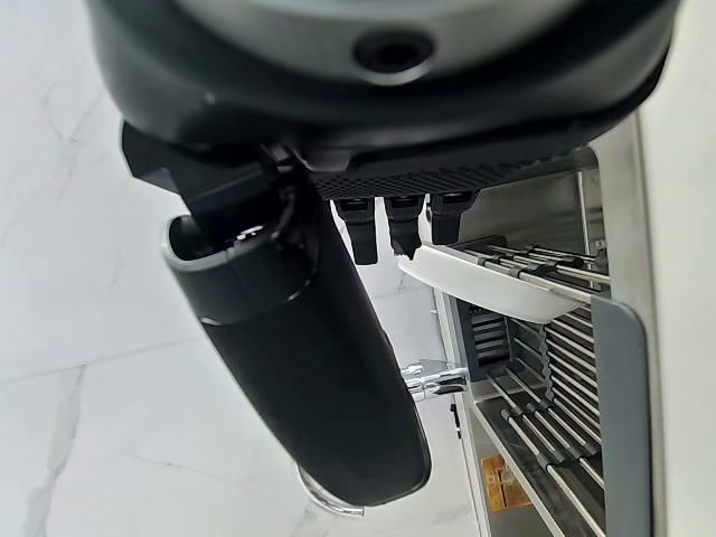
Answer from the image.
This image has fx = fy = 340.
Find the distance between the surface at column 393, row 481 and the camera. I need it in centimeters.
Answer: 8.4 cm
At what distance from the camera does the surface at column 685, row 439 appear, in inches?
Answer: 5.1 in
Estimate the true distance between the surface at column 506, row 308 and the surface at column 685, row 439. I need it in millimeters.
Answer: 114 mm
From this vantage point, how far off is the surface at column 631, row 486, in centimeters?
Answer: 16.0 cm
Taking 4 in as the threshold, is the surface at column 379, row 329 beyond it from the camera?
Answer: no
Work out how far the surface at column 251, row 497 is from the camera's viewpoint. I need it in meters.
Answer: 0.623 m
